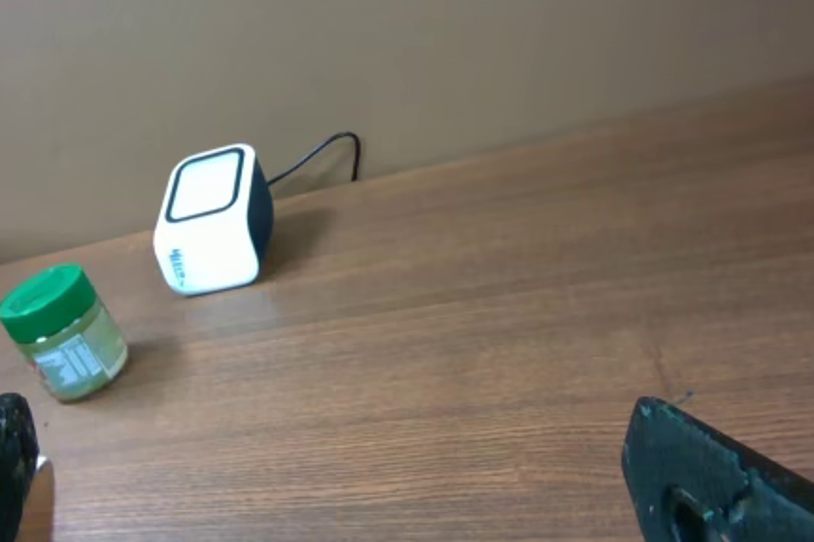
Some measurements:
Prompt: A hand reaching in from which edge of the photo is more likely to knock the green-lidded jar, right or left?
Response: left

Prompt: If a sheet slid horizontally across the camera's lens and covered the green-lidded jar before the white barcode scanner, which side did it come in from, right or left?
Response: left

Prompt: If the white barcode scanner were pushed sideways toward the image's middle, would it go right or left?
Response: right

